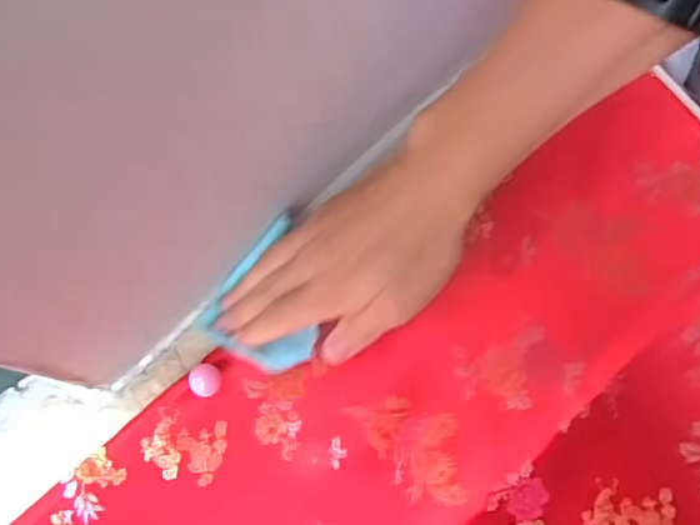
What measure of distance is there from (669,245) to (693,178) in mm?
54

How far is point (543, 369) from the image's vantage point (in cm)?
46.8

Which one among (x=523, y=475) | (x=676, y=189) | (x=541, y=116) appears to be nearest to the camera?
(x=541, y=116)

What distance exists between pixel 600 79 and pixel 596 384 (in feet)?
0.690

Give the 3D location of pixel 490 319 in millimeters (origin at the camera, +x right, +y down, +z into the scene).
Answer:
(95, 38, 480)

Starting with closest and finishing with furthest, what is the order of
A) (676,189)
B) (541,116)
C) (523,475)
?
(541,116) → (523,475) → (676,189)

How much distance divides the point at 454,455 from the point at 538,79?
0.239m

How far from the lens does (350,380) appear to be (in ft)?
1.522

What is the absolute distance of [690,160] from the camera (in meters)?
0.502

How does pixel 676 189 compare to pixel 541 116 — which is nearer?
pixel 541 116

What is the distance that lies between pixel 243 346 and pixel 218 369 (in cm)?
2.2

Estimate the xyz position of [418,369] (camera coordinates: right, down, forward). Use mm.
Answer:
(45, 71, 469)

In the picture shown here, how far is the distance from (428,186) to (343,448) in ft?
0.596

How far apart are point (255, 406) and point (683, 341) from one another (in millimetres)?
284

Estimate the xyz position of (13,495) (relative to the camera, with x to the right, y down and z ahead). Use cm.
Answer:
(-21.8, 15.1, 45.5)

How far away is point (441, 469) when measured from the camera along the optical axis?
451 mm

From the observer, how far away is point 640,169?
0.500 m

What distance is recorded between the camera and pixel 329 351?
1.411 feet

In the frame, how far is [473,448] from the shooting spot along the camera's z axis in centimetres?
45.3

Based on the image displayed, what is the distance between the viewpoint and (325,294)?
0.407 m

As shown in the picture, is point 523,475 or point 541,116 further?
point 523,475

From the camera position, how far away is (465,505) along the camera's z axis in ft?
1.452

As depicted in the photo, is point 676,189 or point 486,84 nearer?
point 486,84
